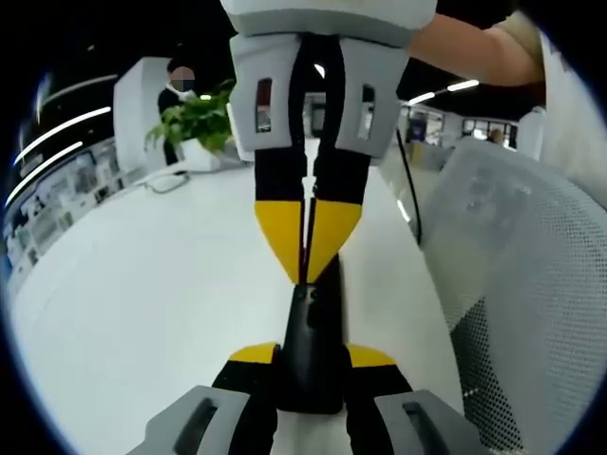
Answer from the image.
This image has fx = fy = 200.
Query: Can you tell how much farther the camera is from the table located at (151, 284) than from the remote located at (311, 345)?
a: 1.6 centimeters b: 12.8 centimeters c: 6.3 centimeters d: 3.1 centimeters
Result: c
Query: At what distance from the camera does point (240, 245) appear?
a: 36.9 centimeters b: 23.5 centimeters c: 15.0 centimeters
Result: b
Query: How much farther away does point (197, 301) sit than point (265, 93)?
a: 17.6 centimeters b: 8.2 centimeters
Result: b
